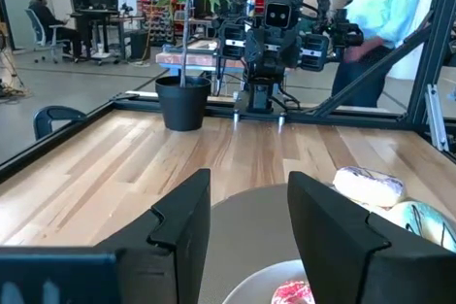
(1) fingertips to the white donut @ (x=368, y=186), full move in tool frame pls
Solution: right by 15.5 centimetres; down by 13.1 centimetres; forward by 23.0 centimetres
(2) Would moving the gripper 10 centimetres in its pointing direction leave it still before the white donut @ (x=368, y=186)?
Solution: yes
